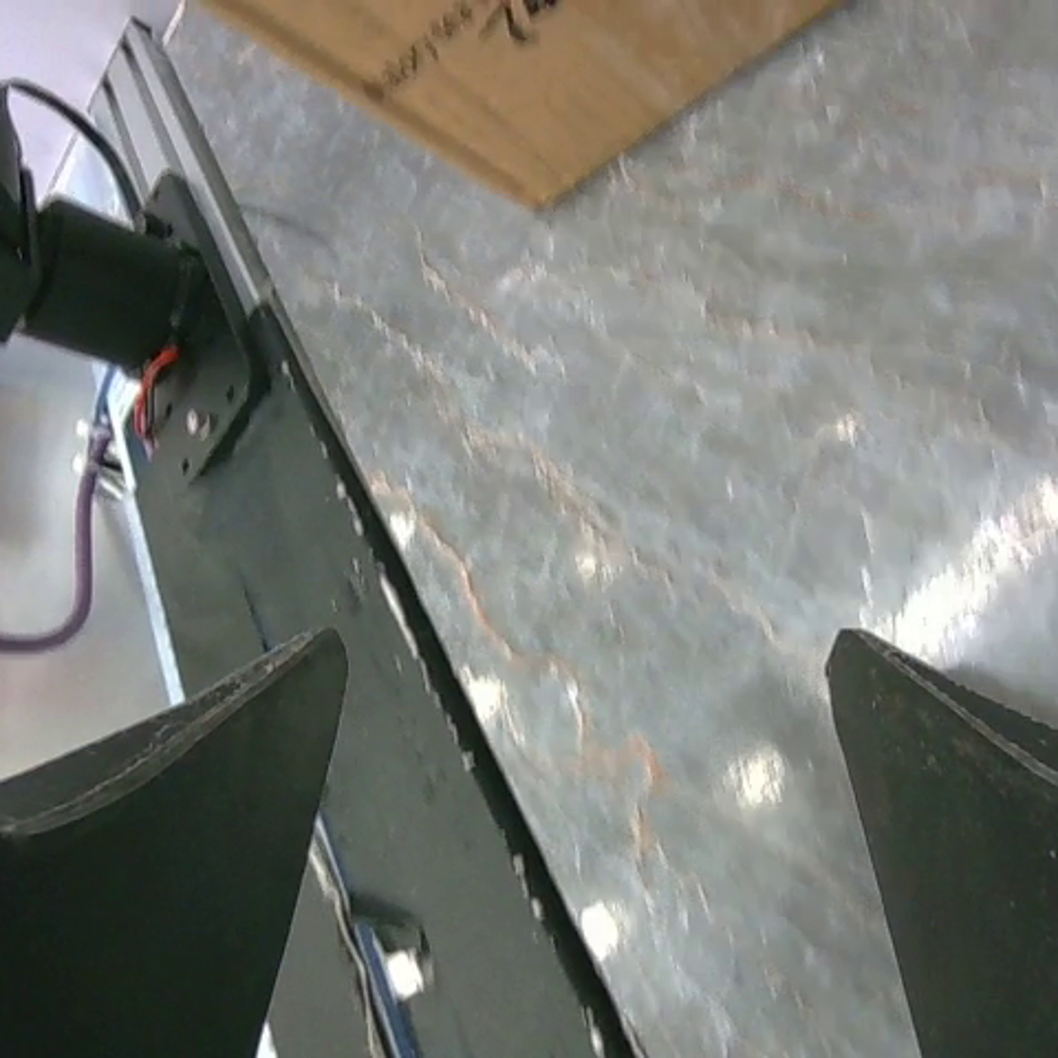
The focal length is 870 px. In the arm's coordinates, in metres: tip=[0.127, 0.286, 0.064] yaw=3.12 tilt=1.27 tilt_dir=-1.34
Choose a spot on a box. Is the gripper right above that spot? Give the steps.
Box: pixel (530, 93)
Where the gripper would land: (741, 683)
Gap right in the picture ~ -0.026 m
Gap up in the picture ~ 0.146 m
Picture right, in the arm's axes = (cos(yaw), sin(yaw)) = (cos(3.12), sin(3.12)) = (-1.000, 0.022)
Picture up, in the arm's axes = (-sin(yaw), cos(yaw)) = (-0.022, -1.000)
Move = gap right * picture right + gap up * picture up = -0.026 * (-1.000, 0.022) + 0.146 * (-0.022, -1.000) = (0.023, -0.147) m
New position = tip + move = (0.127, 0.286) + (0.023, -0.147) = (0.150, 0.139) m
Distance to move = sqrt(0.023**2 + (-0.147)**2) = 0.149 m
Lined up (within 0.02 m)? 0.149 >= 0.02, so no
